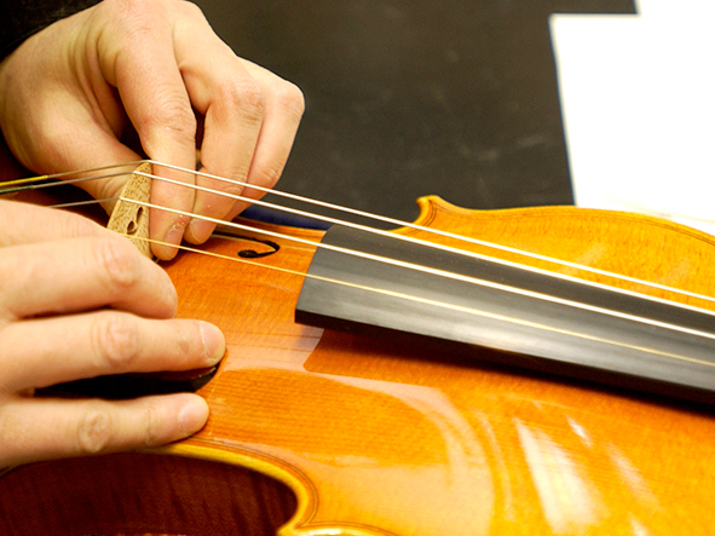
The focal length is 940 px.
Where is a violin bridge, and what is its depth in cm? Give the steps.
Location: (134, 209)
Edges: (133, 245), (142, 163)
Apparent span = sqrt((142 - 133)**2 + (245 - 163)**2) = 82 px
Actual span ~ 3.2 cm
Distance from the camera = focal length * actual span / apparent span = 940 * 3.2 / 82 = 36.7 cm
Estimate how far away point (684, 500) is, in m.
0.295
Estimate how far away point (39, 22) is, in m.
0.448
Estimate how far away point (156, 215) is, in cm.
37.5
